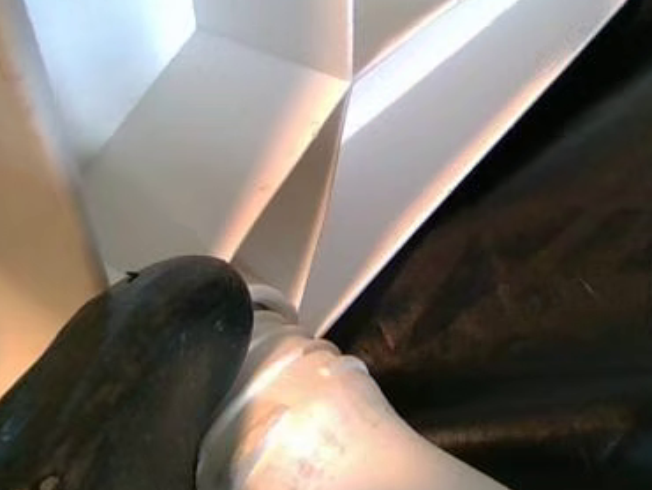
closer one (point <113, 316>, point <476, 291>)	Point <113, 316>
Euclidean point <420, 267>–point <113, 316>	13 centimeters
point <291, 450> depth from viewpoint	10 centimeters
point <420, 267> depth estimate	20 centimeters
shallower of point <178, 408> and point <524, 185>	Point <178, 408>
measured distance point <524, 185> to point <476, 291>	6 centimeters
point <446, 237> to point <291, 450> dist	12 centimeters
